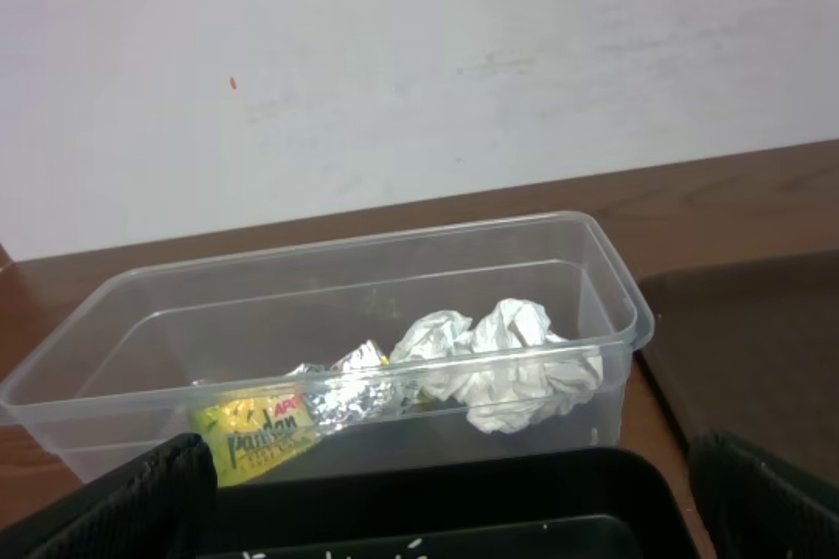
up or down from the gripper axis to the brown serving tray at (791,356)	Down
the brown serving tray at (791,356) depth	0.320m
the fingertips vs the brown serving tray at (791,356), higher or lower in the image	Lower
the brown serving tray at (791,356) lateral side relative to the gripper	Right
